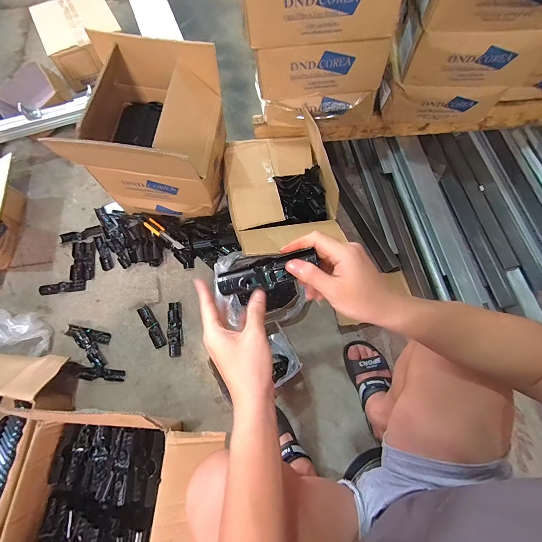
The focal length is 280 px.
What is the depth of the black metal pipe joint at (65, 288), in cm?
85.9
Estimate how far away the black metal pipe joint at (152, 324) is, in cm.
81.5
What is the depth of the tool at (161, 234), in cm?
88.0
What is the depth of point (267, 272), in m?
0.340
